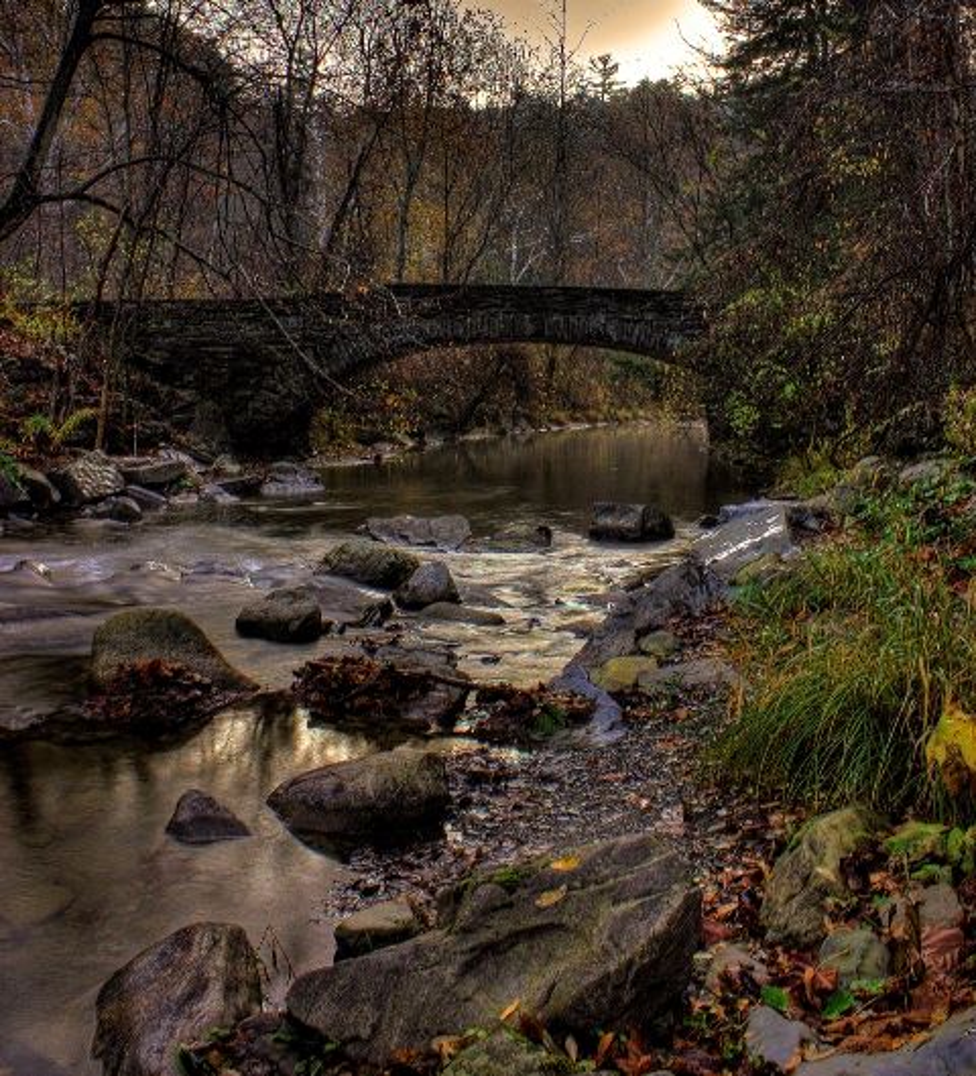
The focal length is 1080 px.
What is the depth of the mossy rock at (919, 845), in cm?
357.2
